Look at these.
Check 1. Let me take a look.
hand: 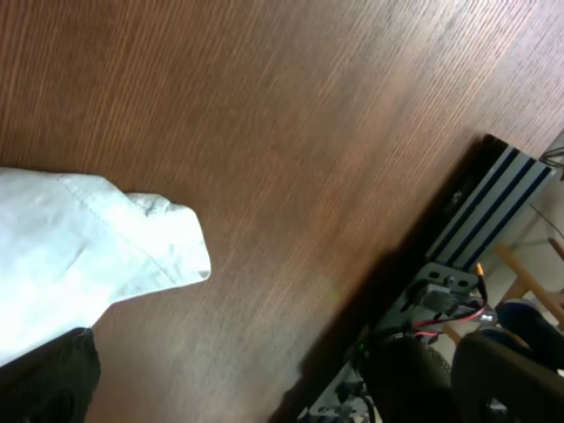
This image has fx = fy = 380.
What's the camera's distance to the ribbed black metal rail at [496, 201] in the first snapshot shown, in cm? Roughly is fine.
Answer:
29 centimetres.
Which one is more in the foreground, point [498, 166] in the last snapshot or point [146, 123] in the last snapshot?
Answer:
Point [146, 123] in the last snapshot.
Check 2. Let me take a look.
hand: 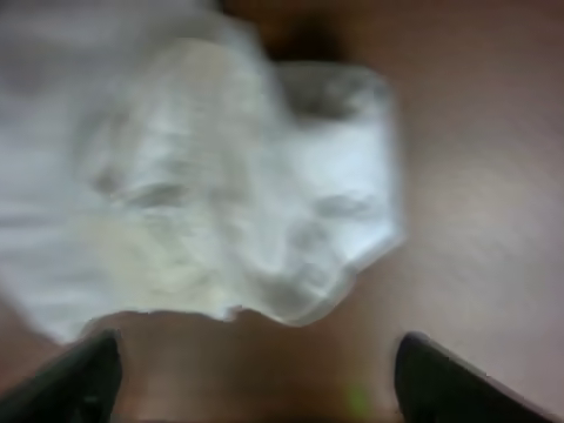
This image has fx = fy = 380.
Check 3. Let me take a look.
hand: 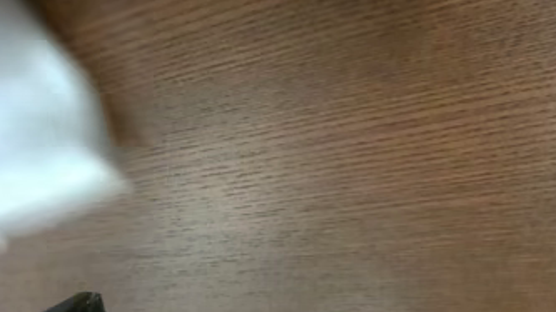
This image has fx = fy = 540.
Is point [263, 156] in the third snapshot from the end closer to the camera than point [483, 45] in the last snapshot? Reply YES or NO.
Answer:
NO.
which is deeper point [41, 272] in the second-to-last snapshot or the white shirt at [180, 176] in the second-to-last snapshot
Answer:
Point [41, 272] in the second-to-last snapshot.
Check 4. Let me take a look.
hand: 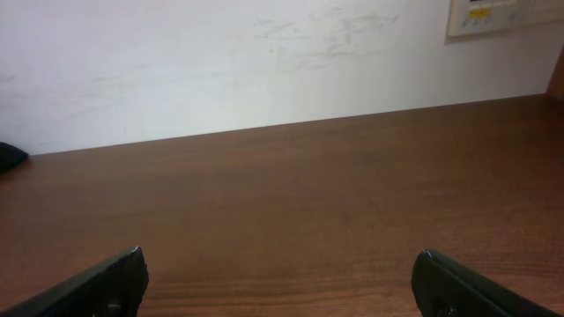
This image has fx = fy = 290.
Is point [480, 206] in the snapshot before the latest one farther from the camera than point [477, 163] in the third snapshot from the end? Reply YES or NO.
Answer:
NO.
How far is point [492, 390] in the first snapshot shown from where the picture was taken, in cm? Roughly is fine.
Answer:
8 centimetres.
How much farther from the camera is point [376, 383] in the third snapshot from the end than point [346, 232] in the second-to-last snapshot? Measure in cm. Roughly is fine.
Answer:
11 centimetres.
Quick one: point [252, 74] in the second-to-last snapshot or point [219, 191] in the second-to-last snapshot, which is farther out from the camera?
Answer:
Point [219, 191] in the second-to-last snapshot.
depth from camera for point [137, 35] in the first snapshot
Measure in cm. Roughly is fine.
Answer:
19 centimetres.
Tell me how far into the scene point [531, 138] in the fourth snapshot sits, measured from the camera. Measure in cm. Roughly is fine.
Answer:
45 centimetres.
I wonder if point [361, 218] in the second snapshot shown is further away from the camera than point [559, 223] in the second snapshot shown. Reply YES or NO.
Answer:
NO.
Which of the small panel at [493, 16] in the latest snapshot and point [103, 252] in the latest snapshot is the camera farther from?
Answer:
The small panel at [493, 16] in the latest snapshot.
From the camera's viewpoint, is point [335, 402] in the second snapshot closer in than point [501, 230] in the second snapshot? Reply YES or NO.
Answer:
NO.
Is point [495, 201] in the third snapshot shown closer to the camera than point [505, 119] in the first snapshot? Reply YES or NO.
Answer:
YES.
